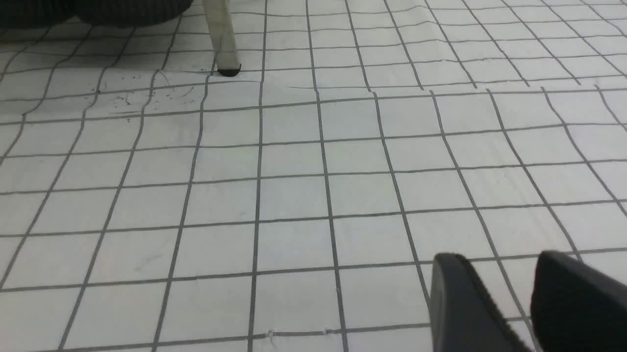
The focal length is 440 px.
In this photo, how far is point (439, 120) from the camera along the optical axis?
1.160ft

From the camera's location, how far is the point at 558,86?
384 mm

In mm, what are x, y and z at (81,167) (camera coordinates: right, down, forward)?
(-169, -9, 324)

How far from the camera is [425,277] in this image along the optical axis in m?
0.25

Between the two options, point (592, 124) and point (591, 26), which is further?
point (591, 26)

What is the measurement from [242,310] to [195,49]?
29.6 centimetres

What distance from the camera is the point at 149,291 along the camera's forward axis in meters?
0.25

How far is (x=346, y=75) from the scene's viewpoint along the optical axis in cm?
40.8

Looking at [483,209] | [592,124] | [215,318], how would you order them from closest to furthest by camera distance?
[215,318] < [483,209] < [592,124]

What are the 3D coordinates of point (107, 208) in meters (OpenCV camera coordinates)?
(-0.136, 0.019, 0.293)

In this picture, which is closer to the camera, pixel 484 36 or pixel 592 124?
pixel 592 124

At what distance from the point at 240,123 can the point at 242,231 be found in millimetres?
112

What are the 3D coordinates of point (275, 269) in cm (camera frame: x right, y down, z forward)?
(-2.2, 5.2, 25.5)

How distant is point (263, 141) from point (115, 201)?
0.11 meters

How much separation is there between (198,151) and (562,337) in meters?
0.28

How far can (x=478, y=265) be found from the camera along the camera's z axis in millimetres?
254

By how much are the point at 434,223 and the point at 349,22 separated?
295 millimetres

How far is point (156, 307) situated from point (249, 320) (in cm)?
5.2

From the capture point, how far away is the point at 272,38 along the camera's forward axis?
0.46 metres

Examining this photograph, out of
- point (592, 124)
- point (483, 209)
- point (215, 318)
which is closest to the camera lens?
point (215, 318)

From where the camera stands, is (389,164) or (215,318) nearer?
(215,318)

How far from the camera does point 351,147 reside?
0.33 m

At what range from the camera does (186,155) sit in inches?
12.99
